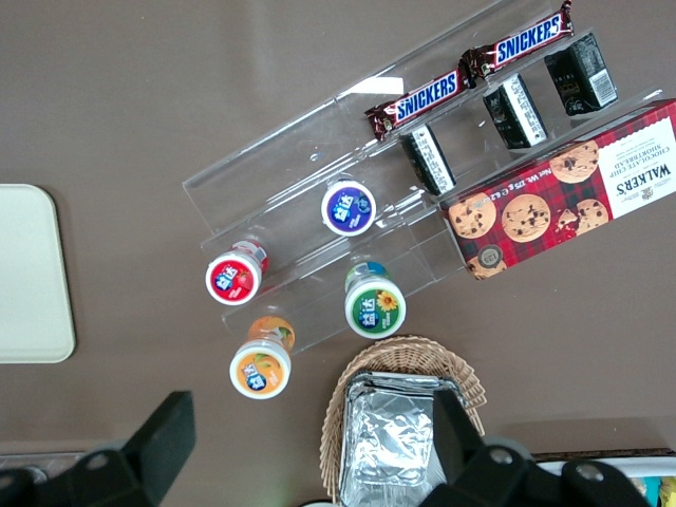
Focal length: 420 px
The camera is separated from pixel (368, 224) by 392 mm.
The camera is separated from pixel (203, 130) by 548 mm.
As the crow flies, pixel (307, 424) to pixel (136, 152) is 458 mm.
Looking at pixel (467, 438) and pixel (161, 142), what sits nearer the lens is pixel (467, 438).
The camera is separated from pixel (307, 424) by 641 mm.
